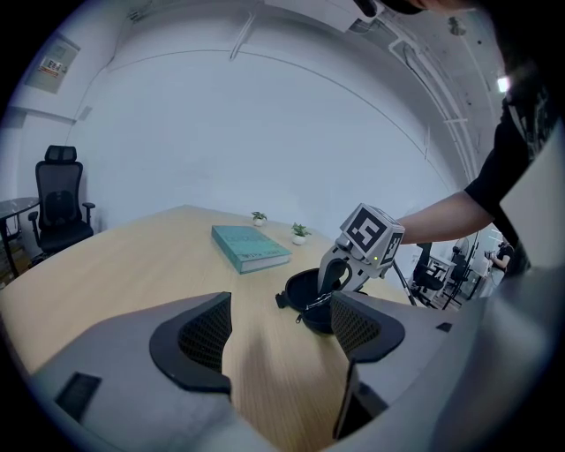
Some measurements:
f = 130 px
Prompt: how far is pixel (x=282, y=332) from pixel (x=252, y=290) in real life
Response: 10.5cm.

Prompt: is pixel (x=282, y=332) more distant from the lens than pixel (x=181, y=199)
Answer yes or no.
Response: No.

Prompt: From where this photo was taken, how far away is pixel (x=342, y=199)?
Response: 111.4cm.

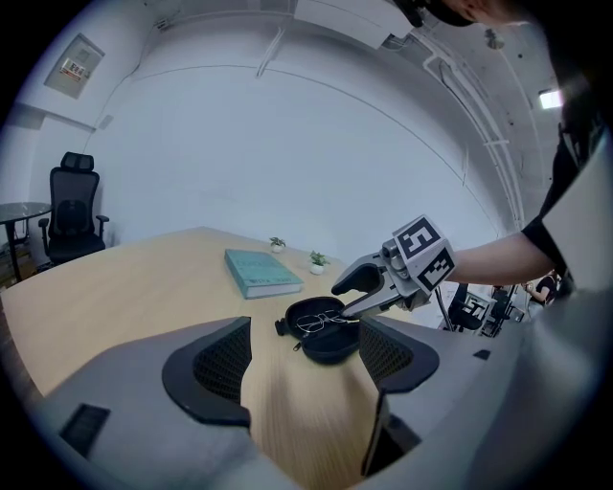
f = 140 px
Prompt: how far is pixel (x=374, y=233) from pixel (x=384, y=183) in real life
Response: 44.3cm.

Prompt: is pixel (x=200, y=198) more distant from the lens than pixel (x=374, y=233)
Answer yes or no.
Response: No.

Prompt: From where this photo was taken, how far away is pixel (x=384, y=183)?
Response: 108.0cm.

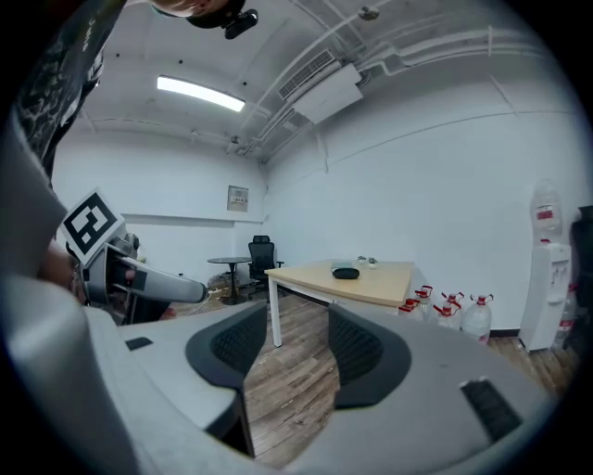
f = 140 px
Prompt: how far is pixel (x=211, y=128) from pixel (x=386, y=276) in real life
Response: 350.2cm.

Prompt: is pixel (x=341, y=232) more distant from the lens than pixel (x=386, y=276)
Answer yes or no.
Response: Yes.

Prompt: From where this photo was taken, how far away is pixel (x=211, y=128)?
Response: 208.5cm.

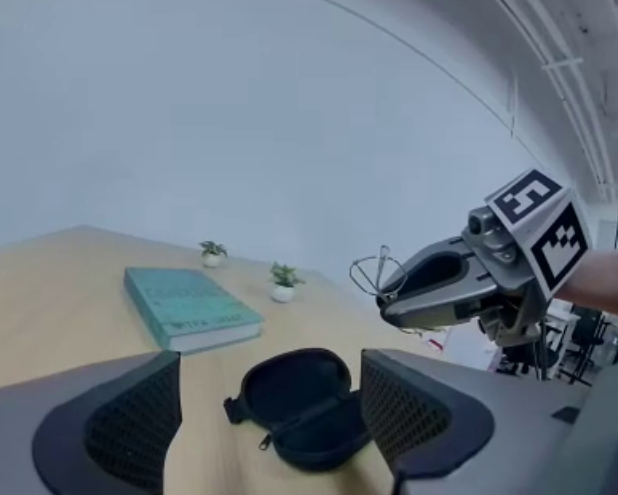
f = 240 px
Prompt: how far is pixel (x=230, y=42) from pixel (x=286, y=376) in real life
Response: 120.2cm.

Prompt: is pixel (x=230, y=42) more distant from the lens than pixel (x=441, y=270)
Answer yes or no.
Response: Yes.

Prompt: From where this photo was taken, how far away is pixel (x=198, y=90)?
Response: 79.3cm.

